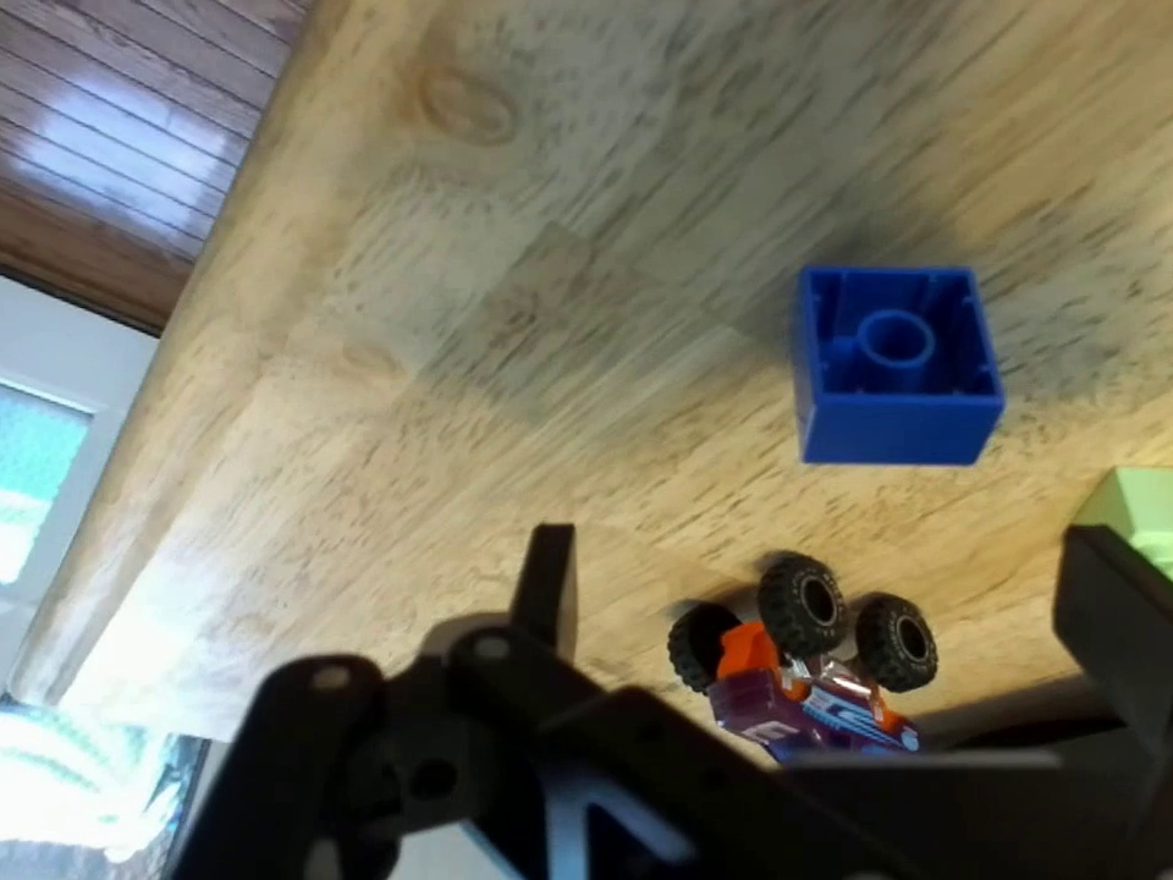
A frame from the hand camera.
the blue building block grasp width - 3.3 cm.
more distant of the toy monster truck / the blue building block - The toy monster truck.
